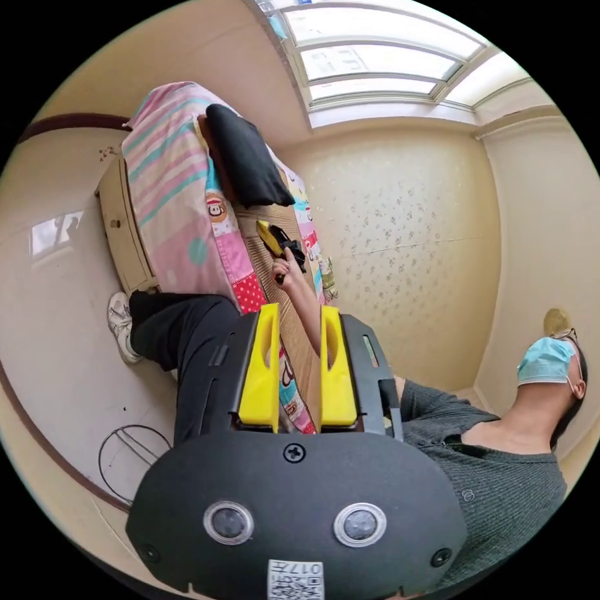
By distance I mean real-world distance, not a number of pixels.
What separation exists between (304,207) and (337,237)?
55.6cm

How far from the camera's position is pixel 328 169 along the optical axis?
1798mm

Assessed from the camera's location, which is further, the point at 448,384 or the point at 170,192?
the point at 448,384

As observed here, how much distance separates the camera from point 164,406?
723mm

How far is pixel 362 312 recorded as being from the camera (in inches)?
93.46

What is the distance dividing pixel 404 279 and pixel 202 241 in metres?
2.31

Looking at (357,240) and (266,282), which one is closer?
(266,282)

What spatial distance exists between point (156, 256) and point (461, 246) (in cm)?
290.6

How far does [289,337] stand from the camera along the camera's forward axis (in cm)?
77.8

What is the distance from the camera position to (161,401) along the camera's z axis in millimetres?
711

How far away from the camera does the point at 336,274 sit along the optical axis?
2.26m

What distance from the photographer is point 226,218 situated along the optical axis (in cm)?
43.5

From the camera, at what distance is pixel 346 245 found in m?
2.10

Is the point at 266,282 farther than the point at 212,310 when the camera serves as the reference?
Yes

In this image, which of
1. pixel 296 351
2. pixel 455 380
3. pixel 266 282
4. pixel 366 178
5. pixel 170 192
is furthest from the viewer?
pixel 455 380

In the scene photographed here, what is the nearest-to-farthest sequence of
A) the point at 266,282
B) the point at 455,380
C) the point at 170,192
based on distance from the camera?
the point at 170,192
the point at 266,282
the point at 455,380

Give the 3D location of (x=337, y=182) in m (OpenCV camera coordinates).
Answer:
(0.421, -1.345, 1.844)

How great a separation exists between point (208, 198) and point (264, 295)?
0.32 meters

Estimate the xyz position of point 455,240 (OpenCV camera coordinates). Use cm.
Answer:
(197.9, -79.0, 177.6)

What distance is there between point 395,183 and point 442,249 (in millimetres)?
991

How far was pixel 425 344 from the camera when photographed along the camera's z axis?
235.4 centimetres

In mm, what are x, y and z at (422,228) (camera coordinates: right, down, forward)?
(1462, -885, 1842)

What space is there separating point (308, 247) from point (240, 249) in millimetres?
1135
